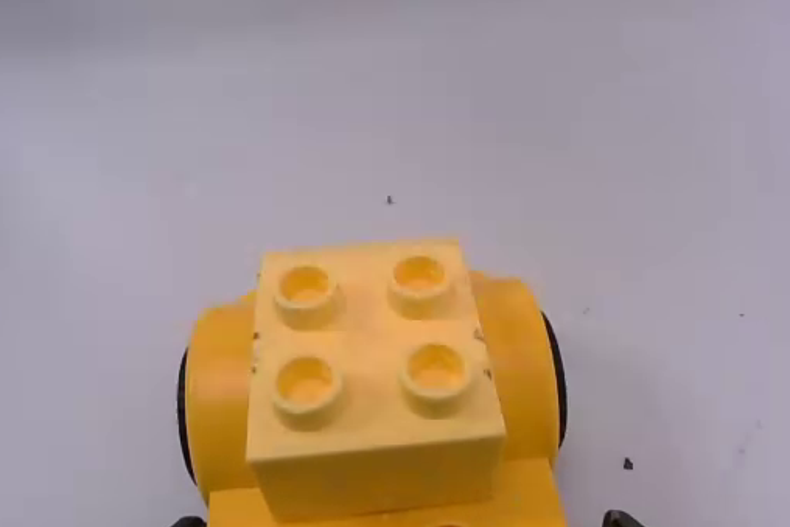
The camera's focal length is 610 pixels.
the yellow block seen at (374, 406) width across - 1.2 inches
